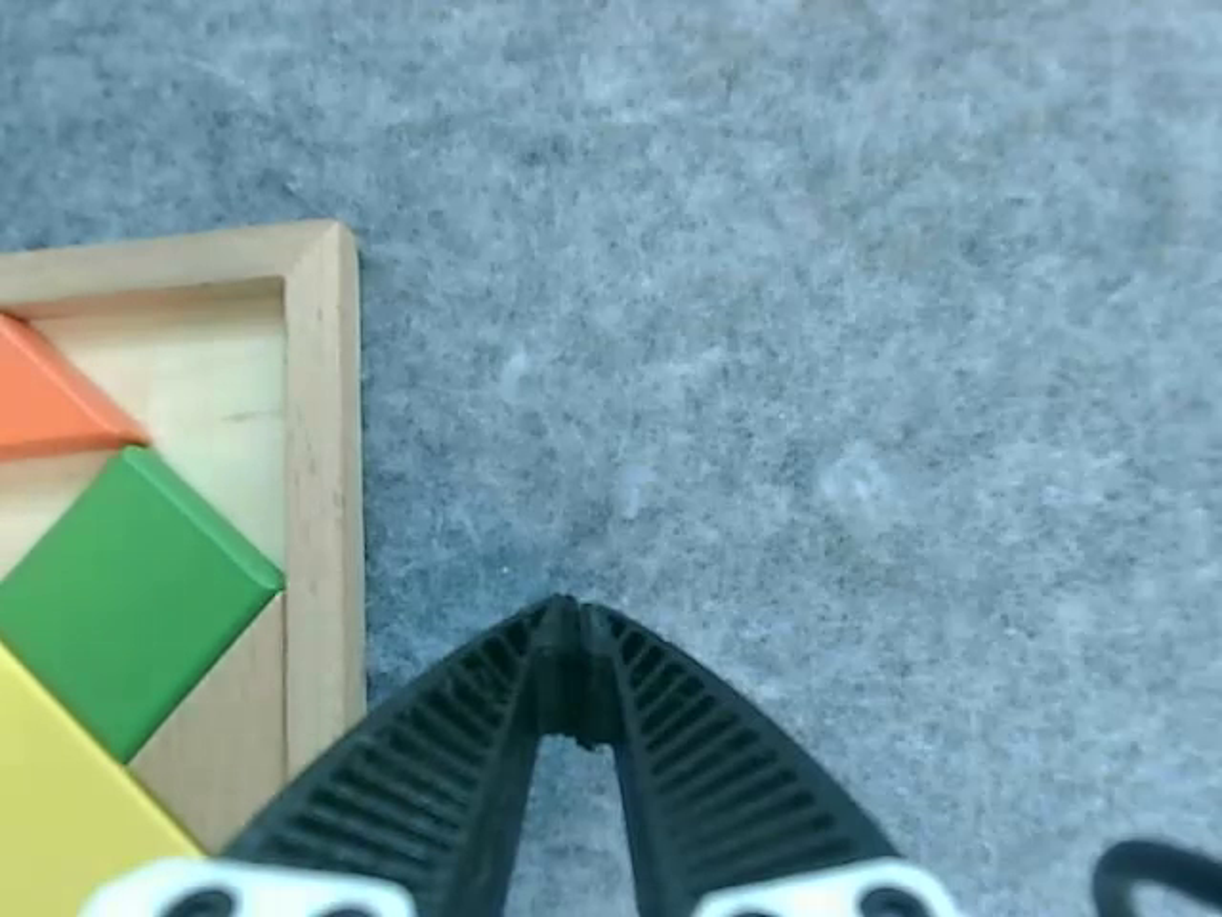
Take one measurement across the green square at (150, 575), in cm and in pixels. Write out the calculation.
Physical span ≈ 3.6 cm
Opposite edges: (50, 689), (211, 507)
Span in the image = √((211 − 50)² + (689 − 507)²) = 243 px
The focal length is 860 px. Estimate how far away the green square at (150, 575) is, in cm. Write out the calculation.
Distance = focal length × physical span / span in the image = 860 × 3.6 / 243 = 12.7 cm
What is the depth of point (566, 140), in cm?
14.9
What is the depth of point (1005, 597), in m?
0.132
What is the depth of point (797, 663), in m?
0.133
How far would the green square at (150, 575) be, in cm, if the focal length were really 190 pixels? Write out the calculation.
Distance = focal length × physical span / span in the image = 190 × 3.6 / 243 = 2.8 cm
